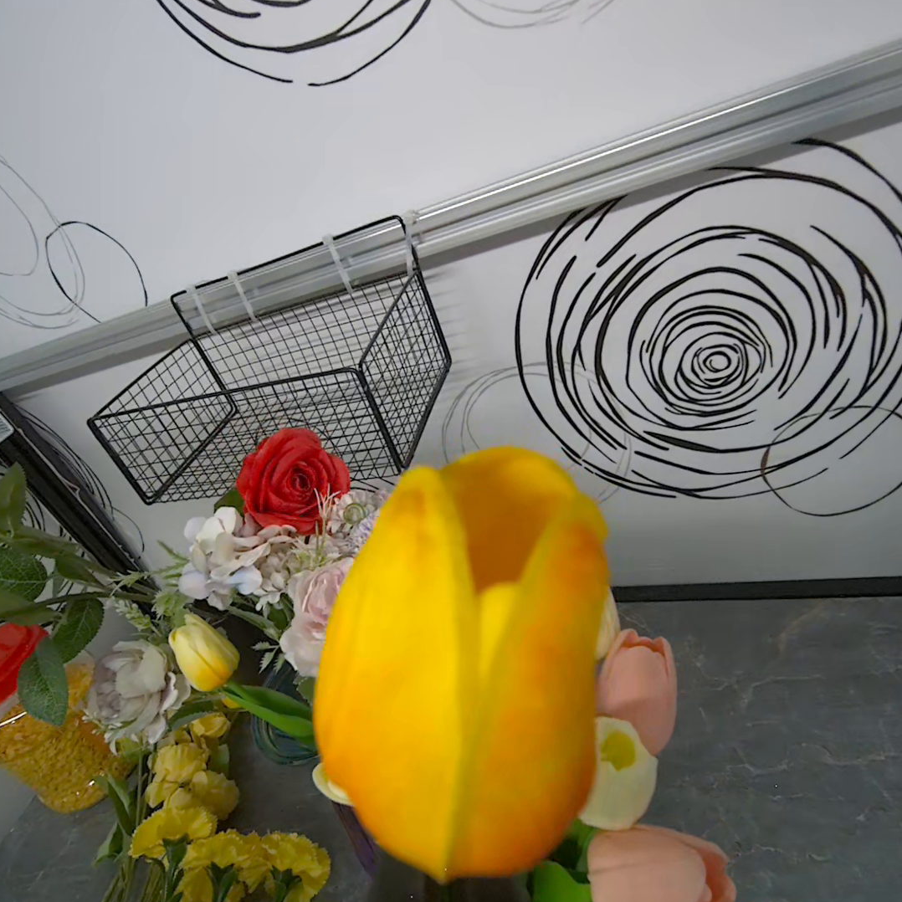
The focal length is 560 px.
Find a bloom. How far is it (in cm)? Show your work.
Pixel: (658, 875)
Edge pixels: (593, 896), (726, 869)
Size in the image = √((726 − 593)² + (896 − 869)²) = 136 px
Actual size ≈ 4.5 cm
Distance = focal length × actual size ÷ size in the image = 560 × 4.5 ÷ 136 = 18.5 cm
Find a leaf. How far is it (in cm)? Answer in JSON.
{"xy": [84, 614], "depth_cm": 40.6}
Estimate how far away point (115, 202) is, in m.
0.550
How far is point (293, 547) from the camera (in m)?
0.368
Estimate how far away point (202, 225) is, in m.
0.538
